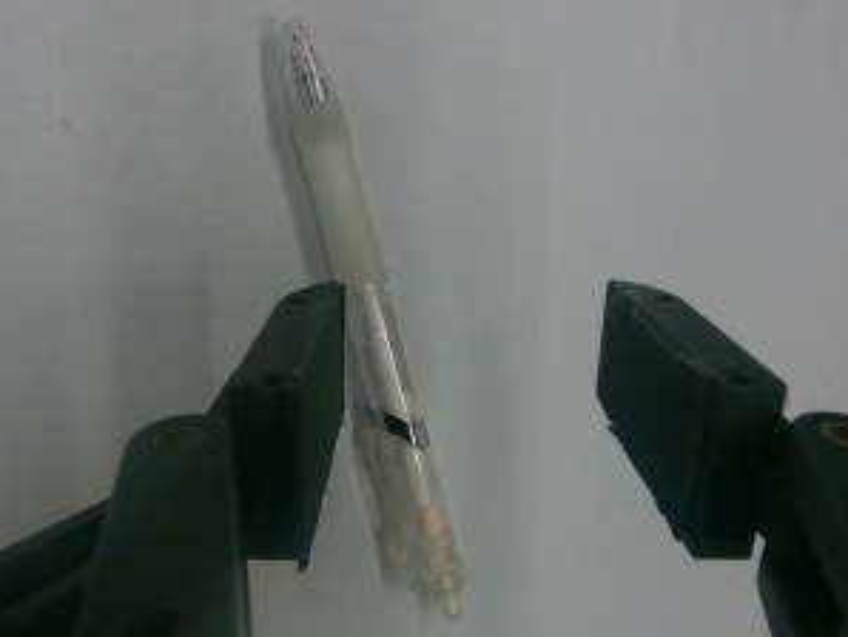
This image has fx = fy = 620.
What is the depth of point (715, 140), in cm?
20.8
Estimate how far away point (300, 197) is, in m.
0.135
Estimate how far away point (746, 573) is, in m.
0.261
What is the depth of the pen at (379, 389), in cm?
14.9
